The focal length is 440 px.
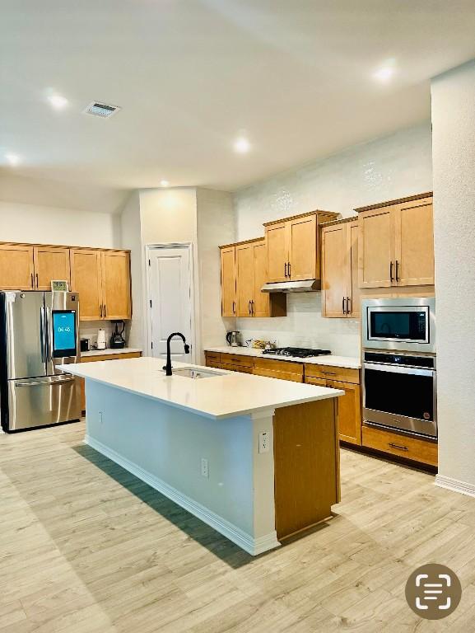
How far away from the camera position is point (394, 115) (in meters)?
4.00

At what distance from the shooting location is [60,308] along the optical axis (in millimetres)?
5512

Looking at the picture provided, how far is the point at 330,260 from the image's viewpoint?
15.3 ft

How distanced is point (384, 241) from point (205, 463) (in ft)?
7.95

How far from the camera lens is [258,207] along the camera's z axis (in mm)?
6148

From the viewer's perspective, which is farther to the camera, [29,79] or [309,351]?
[309,351]

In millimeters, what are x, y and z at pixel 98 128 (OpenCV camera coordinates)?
(-1313, -1767, 4141)

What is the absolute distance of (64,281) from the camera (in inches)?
232

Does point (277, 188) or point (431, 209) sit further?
point (277, 188)

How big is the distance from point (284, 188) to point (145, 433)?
363 cm

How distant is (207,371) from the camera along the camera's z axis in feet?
12.4

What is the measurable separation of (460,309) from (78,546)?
9.87 feet

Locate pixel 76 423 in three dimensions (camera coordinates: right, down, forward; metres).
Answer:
(-2.06, 1.36, 5.61)

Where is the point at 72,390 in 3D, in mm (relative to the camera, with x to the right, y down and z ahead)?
(-2114, 946, 5633)

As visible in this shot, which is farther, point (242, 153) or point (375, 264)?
point (242, 153)

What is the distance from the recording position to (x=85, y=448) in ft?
14.8

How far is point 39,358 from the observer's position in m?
5.36

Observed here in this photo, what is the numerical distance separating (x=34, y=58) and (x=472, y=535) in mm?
4137

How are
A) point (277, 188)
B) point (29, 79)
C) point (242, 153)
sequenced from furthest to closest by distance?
point (277, 188) → point (242, 153) → point (29, 79)

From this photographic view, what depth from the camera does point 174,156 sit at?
16.2ft

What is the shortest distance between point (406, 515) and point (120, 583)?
1.84 meters

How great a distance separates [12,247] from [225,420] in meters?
4.29

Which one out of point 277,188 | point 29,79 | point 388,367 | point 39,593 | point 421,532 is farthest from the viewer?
point 277,188
